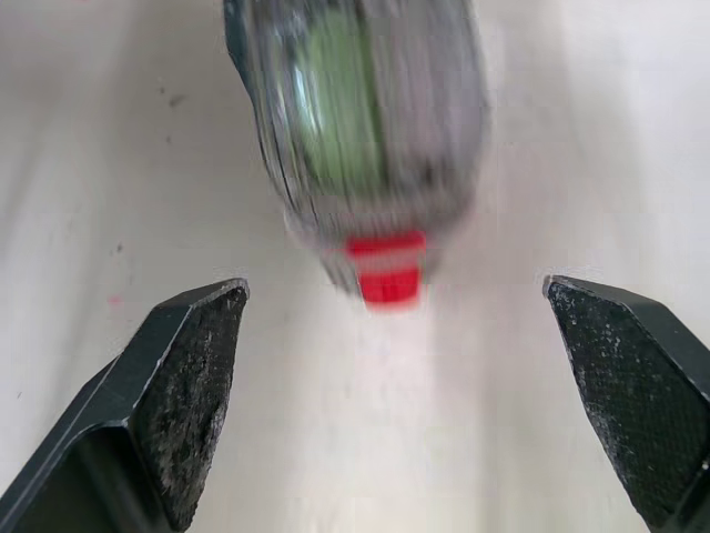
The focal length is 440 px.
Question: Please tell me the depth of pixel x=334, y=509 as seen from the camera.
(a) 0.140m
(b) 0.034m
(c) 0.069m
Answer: a

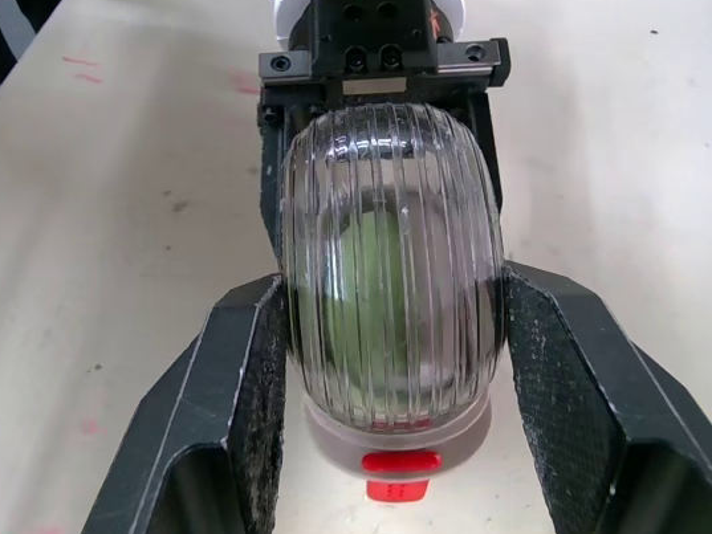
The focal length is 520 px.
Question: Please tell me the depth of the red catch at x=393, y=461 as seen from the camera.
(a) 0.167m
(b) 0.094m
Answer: b

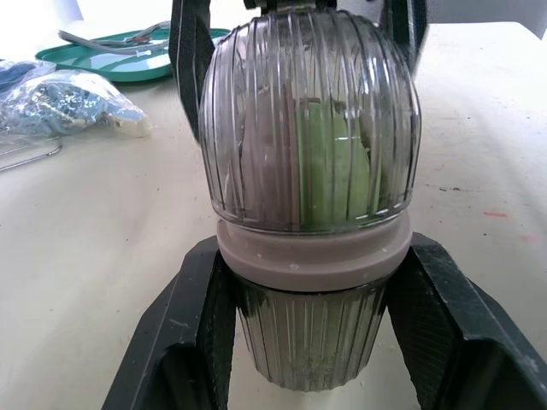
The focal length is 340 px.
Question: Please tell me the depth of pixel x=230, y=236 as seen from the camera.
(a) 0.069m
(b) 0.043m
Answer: a

